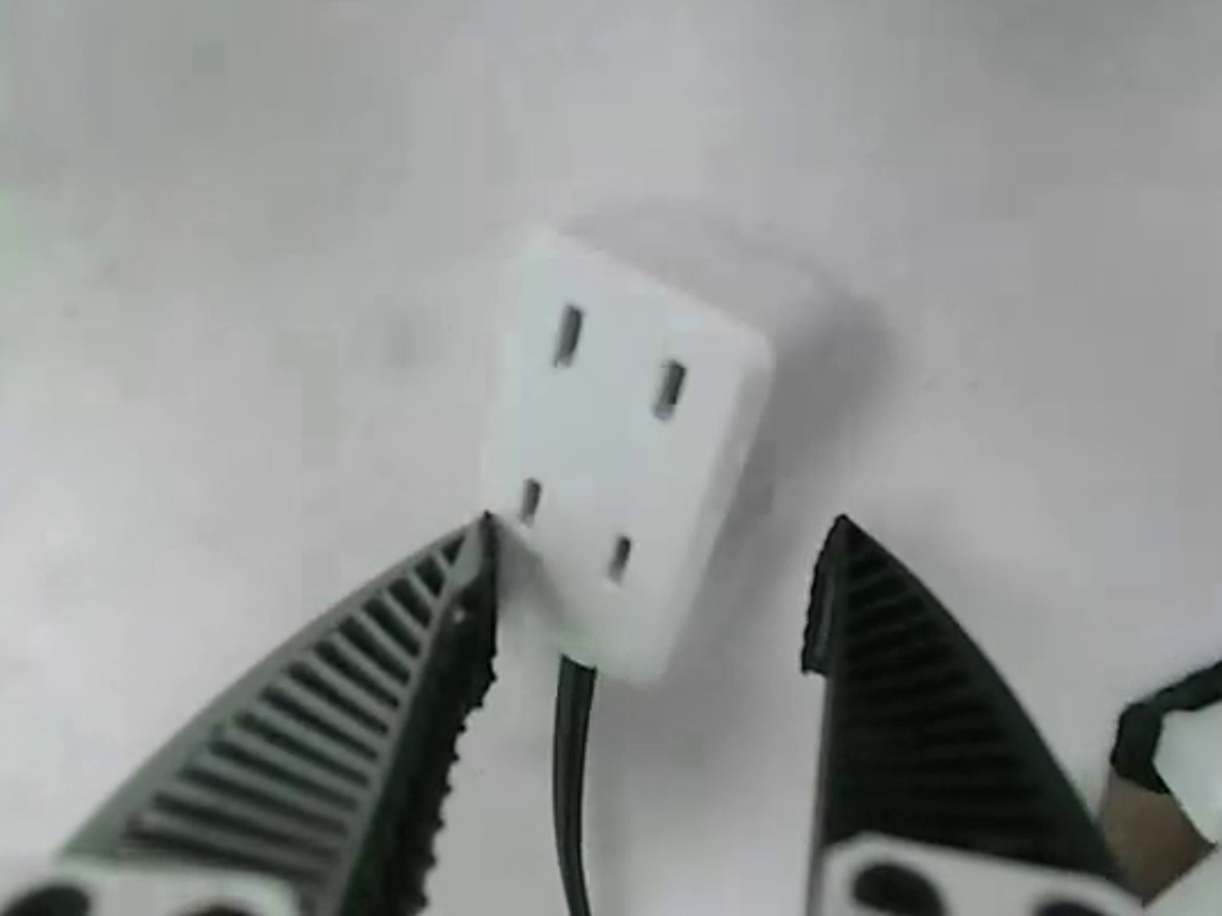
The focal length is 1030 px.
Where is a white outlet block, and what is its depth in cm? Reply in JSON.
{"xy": [636, 380], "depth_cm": 11.9}
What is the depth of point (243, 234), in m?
0.136
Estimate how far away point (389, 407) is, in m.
0.143
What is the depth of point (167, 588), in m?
0.155
